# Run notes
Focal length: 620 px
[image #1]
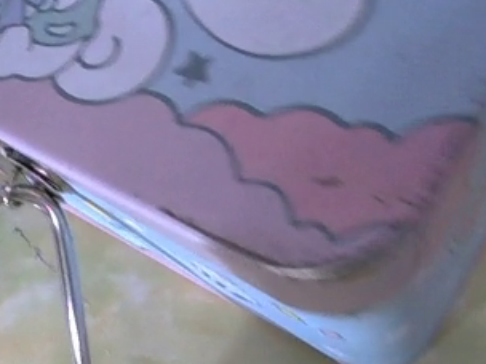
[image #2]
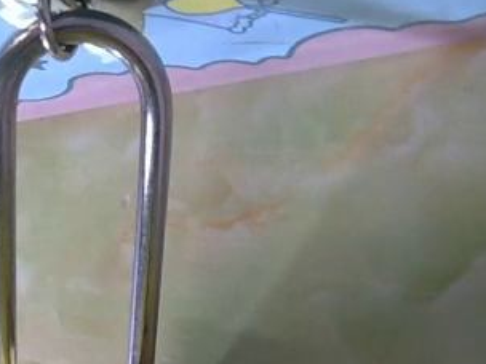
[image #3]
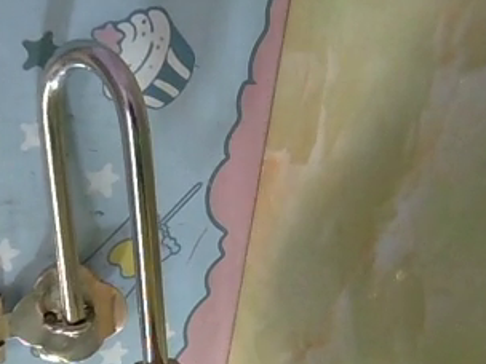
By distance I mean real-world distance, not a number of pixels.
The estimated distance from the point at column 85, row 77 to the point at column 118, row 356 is 6 cm.
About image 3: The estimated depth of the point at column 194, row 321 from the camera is 14 cm.
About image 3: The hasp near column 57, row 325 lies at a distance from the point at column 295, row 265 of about 5 cm.
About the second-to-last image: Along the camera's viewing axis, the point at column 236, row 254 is 11 cm out.
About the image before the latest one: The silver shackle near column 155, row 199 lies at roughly 9 cm from the camera.
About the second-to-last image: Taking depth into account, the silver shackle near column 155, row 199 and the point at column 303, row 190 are 3 cm apart.
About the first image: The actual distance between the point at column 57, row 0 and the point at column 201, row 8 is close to 3 cm.
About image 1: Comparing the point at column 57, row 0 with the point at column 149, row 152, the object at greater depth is the point at column 57, row 0.
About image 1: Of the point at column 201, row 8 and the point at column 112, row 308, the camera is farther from the point at column 112, row 308.
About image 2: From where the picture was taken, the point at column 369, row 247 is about 10 cm away.
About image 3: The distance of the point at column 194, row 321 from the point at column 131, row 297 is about 2 cm.
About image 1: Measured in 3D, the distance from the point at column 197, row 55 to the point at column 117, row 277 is 9 cm.
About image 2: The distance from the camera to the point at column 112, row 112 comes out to 13 cm.
